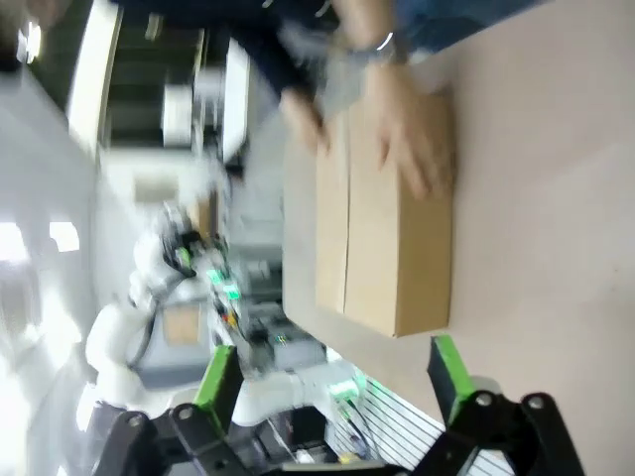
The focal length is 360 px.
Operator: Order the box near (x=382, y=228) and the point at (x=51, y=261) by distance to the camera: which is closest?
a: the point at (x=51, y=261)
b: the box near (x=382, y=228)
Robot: b
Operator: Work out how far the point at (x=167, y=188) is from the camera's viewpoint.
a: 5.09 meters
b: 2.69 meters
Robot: a
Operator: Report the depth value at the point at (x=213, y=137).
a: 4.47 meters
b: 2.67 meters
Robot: a
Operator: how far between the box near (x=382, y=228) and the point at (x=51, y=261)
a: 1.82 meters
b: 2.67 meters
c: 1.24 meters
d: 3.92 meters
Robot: d
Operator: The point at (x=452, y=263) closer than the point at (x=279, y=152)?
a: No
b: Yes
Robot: b
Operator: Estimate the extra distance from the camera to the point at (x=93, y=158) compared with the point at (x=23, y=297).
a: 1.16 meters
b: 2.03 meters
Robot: b
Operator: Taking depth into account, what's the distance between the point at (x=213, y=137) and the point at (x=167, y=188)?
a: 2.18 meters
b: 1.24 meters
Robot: b
